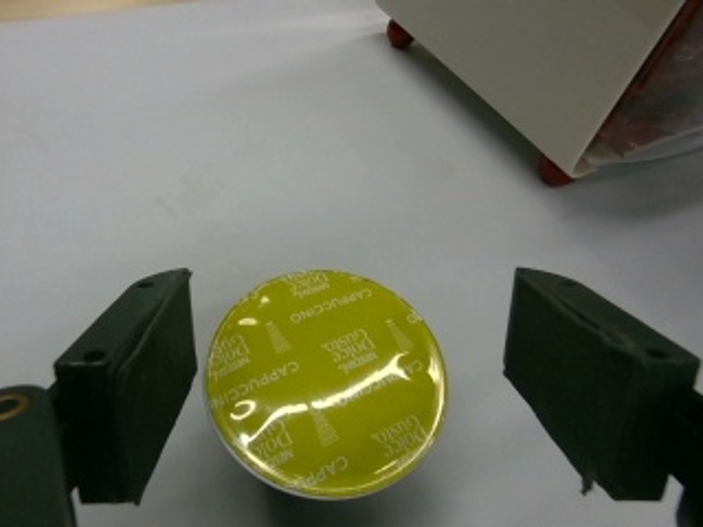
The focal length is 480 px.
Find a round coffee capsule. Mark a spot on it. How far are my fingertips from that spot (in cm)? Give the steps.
Where the fingertips would meet: pixel (355, 295), depth ~ 11.4 cm
Round coffee capsule: pixel (326, 378), depth ~ 10.2 cm
Ahead = object depth - fingertip depth = 10.2 - 11.4 = -1.2 cm
Right of the fingertips ~ -0.7 cm
Down from the fingertips ~ 1.7 cm
Straight-line distance = sqrt(ahead**2 + right**2 + down**2) = sqrt((-1.2)**2 + (-0.7)**2 + 1.7**2) = 2.2 cm
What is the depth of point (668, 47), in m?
0.142
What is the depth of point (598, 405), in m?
0.071
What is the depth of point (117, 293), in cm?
15.5
